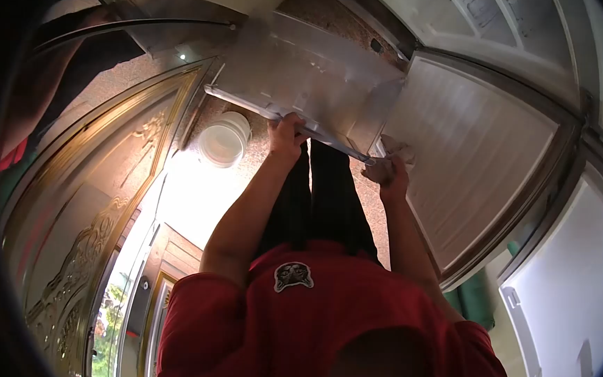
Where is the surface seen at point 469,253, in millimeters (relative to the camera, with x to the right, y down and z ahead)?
(344, 140, 333)

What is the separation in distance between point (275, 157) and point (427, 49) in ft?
2.528

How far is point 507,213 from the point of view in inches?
10.26

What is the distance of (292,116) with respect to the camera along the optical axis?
39.8 cm

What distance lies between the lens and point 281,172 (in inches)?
14.83

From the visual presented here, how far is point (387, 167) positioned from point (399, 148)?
0.077 metres

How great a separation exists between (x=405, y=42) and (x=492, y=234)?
81.8 cm

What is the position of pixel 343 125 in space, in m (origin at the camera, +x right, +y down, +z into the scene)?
(0.130, -0.199, 0.647)

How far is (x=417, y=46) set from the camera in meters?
0.649

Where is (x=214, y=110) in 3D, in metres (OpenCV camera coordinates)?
(-0.441, -0.381, 0.956)

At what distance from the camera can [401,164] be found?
1.556ft

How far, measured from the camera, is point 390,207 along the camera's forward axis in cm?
47.0

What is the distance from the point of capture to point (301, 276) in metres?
0.195

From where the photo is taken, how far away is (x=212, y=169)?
1227 millimetres

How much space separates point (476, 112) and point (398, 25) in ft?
2.126

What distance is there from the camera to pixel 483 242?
304 mm
